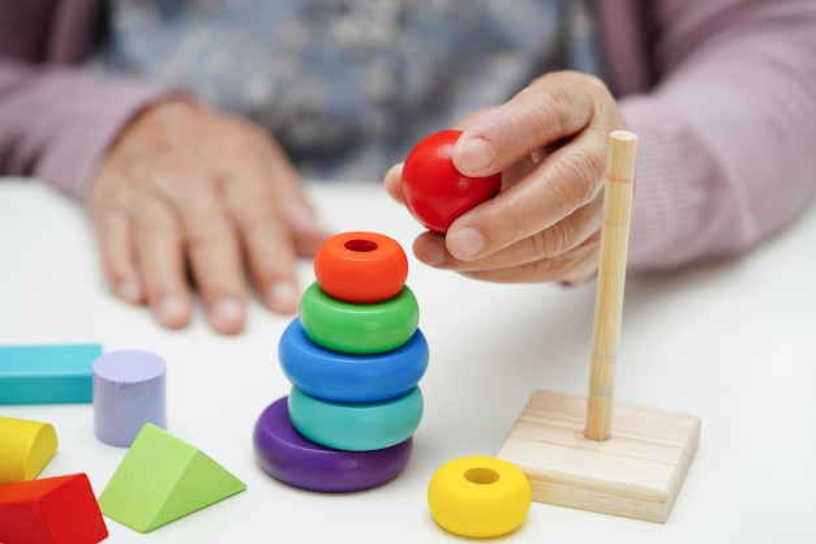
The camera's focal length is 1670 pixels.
| the blue ring at column 351, row 368 camera range | 0.68 metres. |
| range to the green triangle block at column 163, row 482 | 0.67 metres. |
| the wooden toy at column 635, row 436 depth estimate | 0.72 metres. |
| the stacking ring toy at column 320, row 458 z distance from camera | 0.69 metres. |
| front-most of the teal ring at column 356, row 420, the spot at column 802, row 324 | The teal ring at column 356, row 420. |
| lens-to-wooden dowel distance | 0.71 metres. |
| estimated depth of the spot at column 497, row 215 | 0.69 metres. |
